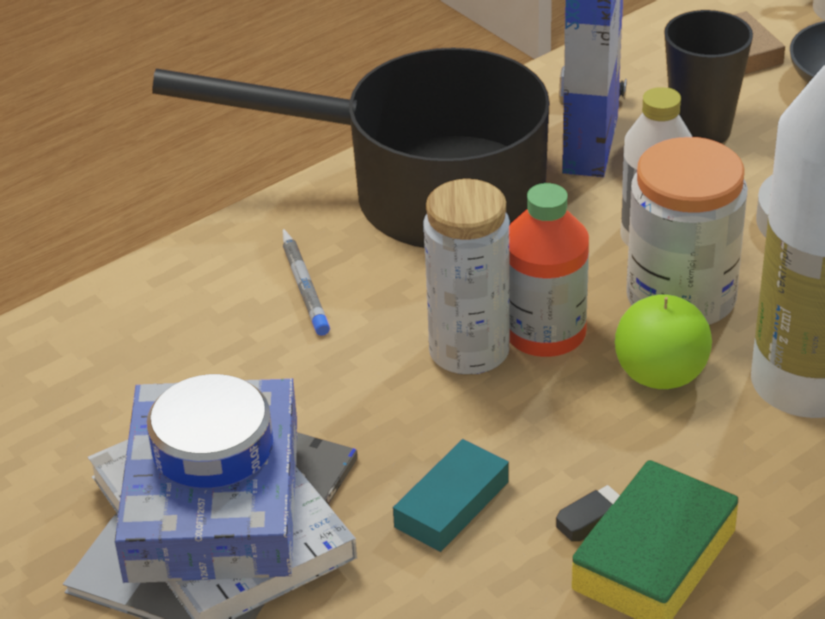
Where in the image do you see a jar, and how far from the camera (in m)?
[687,224], 1.430 m

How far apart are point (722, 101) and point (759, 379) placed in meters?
0.323

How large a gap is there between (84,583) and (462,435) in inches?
11.96

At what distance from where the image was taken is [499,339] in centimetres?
145.5

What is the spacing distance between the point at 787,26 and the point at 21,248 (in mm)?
1639

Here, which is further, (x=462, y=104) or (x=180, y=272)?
(x=462, y=104)

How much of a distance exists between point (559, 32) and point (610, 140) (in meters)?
1.922

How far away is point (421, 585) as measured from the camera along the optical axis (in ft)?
4.295

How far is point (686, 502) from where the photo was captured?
1.314m

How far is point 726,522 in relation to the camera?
4.294 ft

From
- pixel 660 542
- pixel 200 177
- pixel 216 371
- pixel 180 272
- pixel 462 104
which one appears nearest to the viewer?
pixel 660 542

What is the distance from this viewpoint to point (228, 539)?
1252 millimetres

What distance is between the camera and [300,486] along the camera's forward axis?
1.343 m

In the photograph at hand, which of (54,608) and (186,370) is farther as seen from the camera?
(186,370)

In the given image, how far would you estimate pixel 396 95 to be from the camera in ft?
5.473

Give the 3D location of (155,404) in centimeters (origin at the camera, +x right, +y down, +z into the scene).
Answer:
(-17.8, 6.6, 130.0)

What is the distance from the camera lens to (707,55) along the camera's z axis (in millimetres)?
1619

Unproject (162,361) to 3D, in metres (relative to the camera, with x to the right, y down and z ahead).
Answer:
(-0.198, 0.041, 1.497)

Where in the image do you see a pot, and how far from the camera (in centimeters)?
(418, 122), 169.7 centimeters
